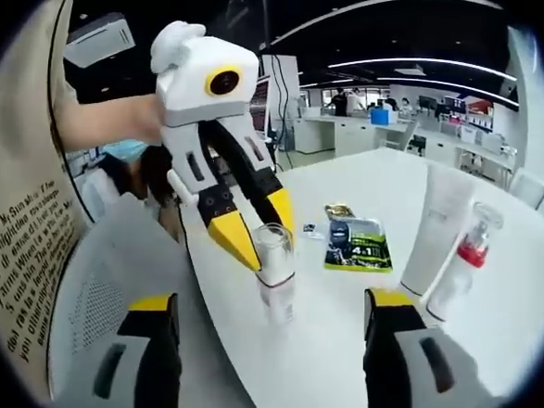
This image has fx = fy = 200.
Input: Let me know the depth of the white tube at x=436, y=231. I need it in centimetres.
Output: 14.9 cm
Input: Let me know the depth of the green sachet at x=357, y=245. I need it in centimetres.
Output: 32.7 cm
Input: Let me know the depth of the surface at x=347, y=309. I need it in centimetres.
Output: 22.0 cm
